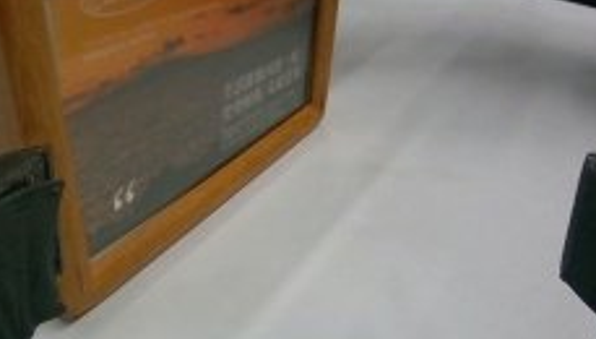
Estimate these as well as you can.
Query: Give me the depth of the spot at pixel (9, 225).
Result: approximately 2.9 inches
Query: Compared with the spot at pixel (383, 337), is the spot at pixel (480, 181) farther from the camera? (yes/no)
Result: yes
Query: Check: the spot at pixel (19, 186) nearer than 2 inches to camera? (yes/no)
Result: no
